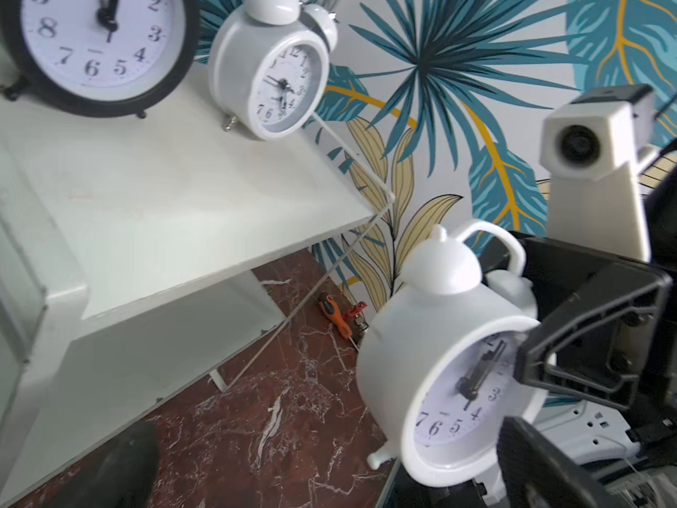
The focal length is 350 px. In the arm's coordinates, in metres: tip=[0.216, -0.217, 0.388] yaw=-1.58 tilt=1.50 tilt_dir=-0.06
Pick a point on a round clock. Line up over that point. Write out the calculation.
Round clock: pixel (459, 336)
Where the gripper would land: (246, 500)
Gap right in the image ≈ 0.051 m
Gap up in the image ≈ 0.044 m
Image right, in the arm's axes = (cos(yaw), sin(yaw)) = (cos(-1.58), sin(-1.58)) = (-0.009, -1.000)
Image up, in the arm's axes = (-sin(yaw), cos(yaw)) = (1.000, -0.009)
Move = gap right * image right + gap up * image up = 0.051 * (-0.009, -1.000) + 0.044 * (1.000, -0.009) = (0.044, -0.051) m
New position = tip + move = (0.216, -0.217) + (0.044, -0.051) = (0.260, -0.268) m
Length of the move = sqrt(0.044^2 + (-0.051)^2) = 0.067 m
Lined up before the move (within 0.02 m)? 0.067 >= 0.02, so no
